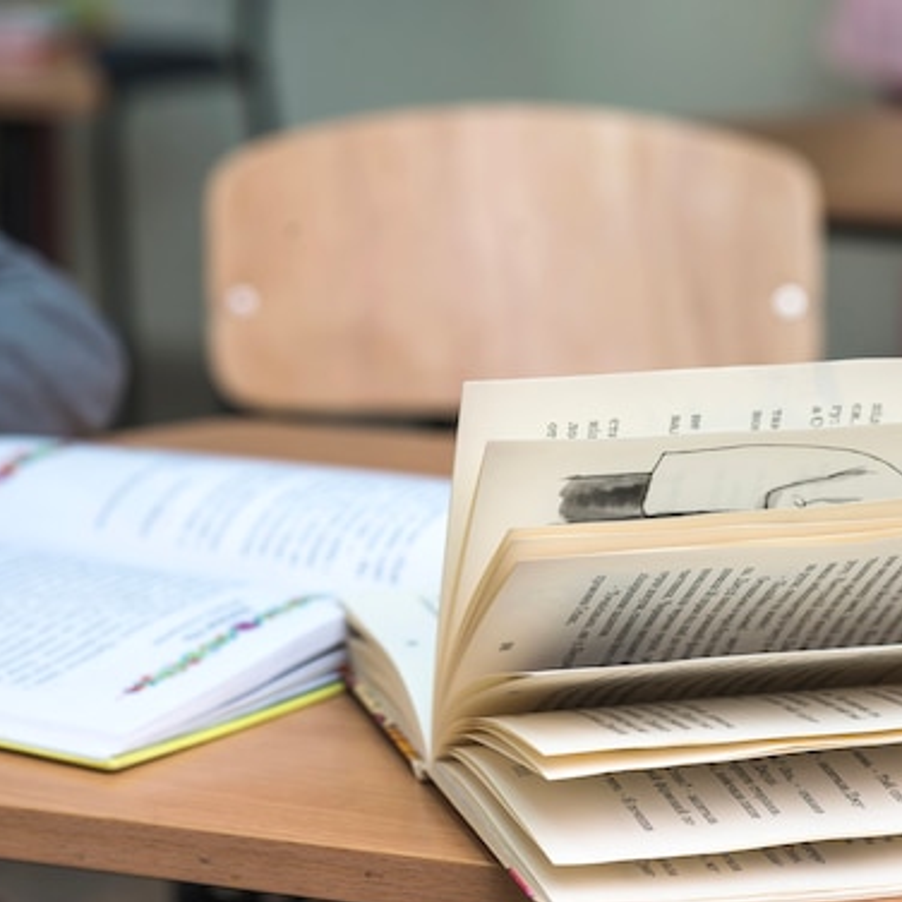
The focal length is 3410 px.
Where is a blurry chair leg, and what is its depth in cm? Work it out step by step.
Location: (116, 241)
Opposite edges: (111, 97), (130, 423)
Size in pixels = √((130 - 111)² + (423 - 97)²) = 327 px
Physical size ≈ 37.9 cm
Distance = focal length · physical size / size in pixels = 3410 · 37.9 / 327 = 395.2 cm
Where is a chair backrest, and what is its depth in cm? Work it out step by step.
Location: (500, 255)
Opposite edges: (207, 274), (821, 231)
Size in pixels = √((821 - 207)² + (274 - 231)²) = 616 px
Physical size ≈ 31.0 cm
Distance = focal length · physical size / size in pixels = 3410 · 31.0 / 616 = 171.6 cm
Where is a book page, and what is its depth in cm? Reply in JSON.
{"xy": [843, 864], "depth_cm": 98.5}
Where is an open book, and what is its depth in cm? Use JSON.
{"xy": [780, 639], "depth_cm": 103.5}
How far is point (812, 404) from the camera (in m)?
1.016
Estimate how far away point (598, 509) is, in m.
1.001
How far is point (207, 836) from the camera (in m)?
1.002
